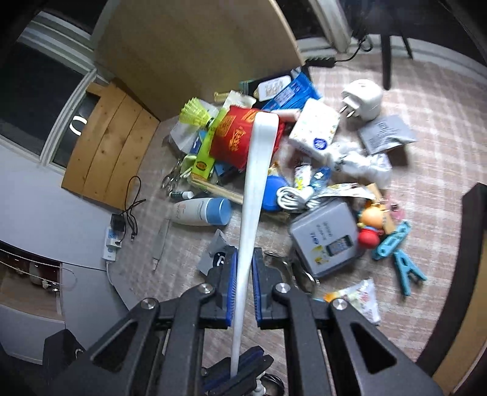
How far should the jaws open to grab the lotion bottle? Report lengths in centimetres.
4.7 centimetres
Of the red pouch and the grey tin, which sits deeper in the scene?
the red pouch
Of the white plug and the lotion bottle, which one is farther from the camera?
the lotion bottle
